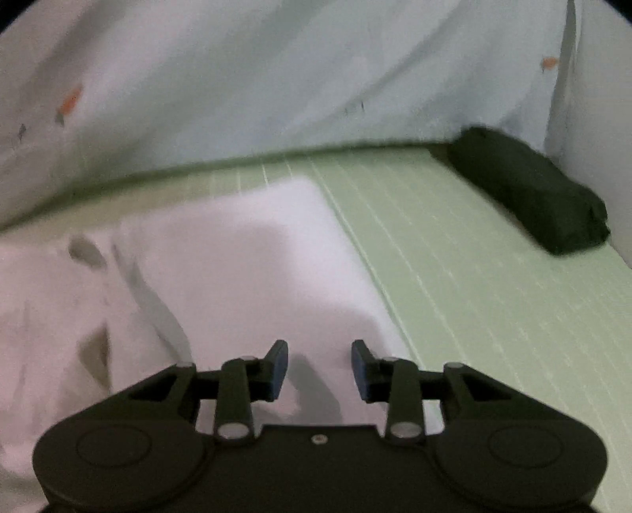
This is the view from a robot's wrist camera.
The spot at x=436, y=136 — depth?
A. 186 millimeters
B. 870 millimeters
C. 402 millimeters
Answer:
C
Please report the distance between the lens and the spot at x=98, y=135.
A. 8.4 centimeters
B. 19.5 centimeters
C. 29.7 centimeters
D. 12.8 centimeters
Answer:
C
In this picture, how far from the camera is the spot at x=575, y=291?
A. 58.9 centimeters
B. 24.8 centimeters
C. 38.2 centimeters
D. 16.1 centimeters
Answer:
B
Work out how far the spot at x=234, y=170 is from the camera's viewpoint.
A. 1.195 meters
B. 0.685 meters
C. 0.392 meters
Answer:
C
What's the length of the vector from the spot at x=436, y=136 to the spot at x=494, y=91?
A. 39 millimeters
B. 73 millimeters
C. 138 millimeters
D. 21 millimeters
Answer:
C
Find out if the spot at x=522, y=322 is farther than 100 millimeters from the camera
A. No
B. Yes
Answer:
B
